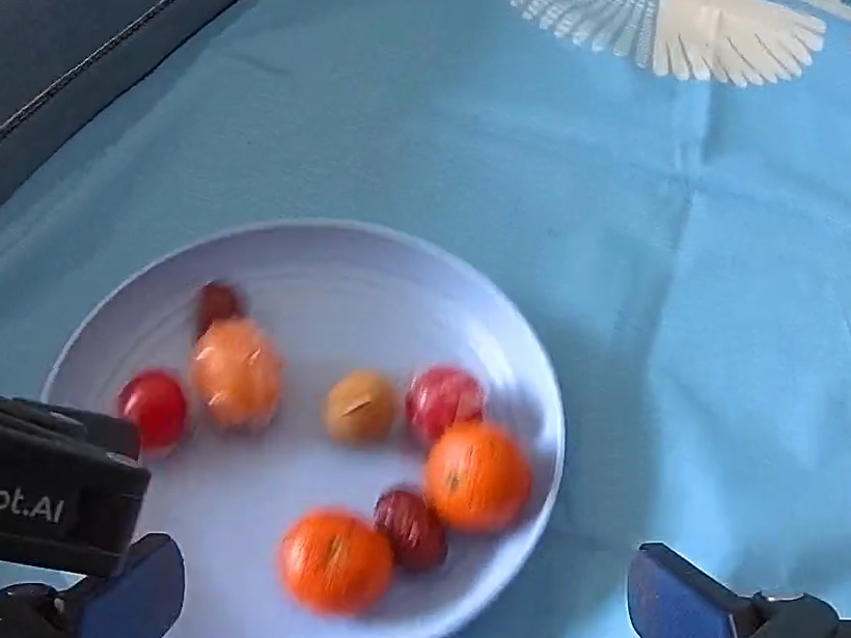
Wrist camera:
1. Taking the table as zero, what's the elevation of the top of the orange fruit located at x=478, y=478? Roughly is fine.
3 cm
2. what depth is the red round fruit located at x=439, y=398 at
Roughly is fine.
28 cm
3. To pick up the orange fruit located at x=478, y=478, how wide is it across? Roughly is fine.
4 cm
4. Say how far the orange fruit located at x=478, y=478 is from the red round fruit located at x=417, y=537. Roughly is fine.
3 cm
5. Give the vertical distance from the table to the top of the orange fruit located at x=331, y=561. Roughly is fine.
3 cm
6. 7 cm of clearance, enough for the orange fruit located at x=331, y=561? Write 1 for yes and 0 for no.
1
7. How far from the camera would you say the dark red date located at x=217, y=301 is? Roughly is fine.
32 cm
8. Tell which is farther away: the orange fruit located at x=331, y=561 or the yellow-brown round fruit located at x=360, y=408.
the yellow-brown round fruit
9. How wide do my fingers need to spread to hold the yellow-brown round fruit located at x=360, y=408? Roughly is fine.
3 cm
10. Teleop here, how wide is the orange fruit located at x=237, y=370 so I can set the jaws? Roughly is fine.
3 cm
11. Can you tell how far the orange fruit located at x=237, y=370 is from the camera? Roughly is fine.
28 cm
